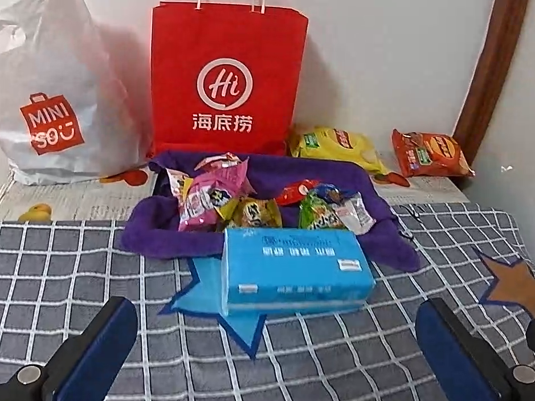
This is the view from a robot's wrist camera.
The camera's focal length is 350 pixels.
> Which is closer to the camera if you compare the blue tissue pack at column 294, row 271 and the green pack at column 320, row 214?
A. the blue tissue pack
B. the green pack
A. the blue tissue pack
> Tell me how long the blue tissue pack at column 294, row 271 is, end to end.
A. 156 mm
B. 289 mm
A. 156 mm
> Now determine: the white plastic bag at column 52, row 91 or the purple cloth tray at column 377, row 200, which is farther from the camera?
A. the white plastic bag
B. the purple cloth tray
B. the purple cloth tray
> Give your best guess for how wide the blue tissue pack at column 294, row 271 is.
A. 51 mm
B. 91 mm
B. 91 mm
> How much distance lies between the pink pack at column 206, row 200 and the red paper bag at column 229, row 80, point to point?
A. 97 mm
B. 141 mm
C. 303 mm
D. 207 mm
D. 207 mm
